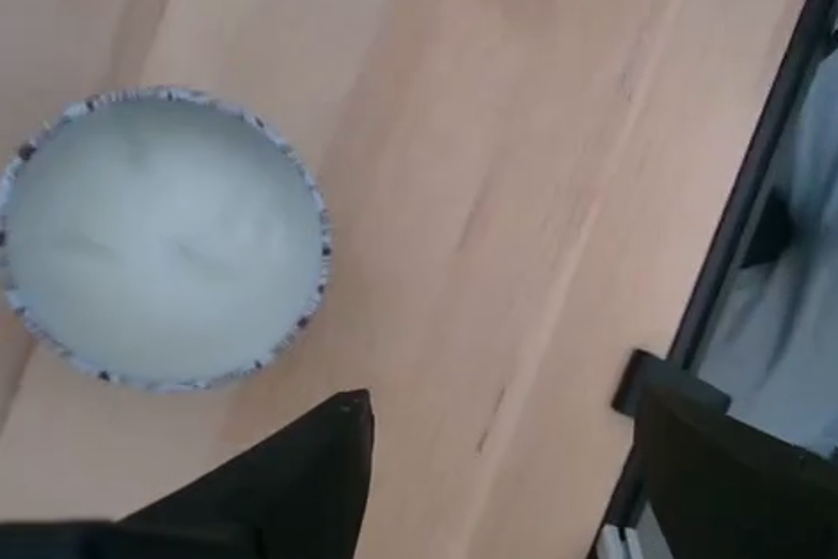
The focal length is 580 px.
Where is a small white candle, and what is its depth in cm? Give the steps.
Location: (158, 236)
Opposite edges: (54, 345), (270, 129)
Apparent span = sqrt((270 - 54)^2 + (345 - 129)^2) = 305 px
True span: about 5.8 cm
Distance from the camera = focal length * true span / apparent span = 580 * 5.8 / 305 = 11.0 cm
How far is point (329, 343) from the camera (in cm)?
16.6
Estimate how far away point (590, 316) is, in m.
0.21
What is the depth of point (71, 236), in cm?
10.8
